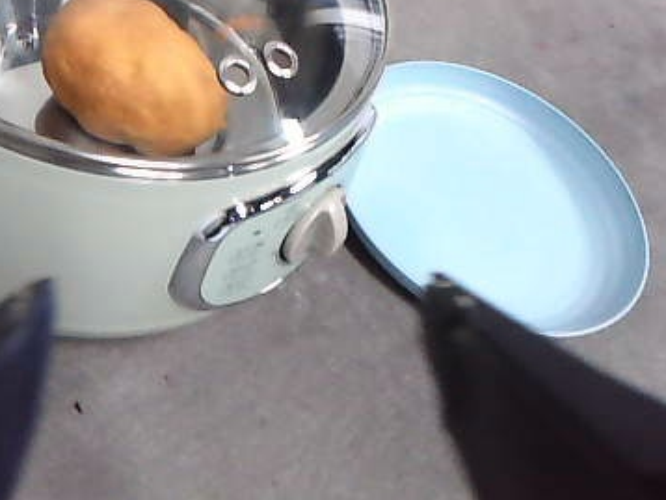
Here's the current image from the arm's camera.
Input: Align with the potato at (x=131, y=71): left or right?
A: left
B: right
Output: A
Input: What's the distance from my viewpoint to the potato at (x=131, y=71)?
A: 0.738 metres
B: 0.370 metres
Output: B
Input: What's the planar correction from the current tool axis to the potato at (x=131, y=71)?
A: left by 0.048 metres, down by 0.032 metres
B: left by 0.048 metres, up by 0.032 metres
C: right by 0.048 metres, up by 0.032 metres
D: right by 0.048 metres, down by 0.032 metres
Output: A
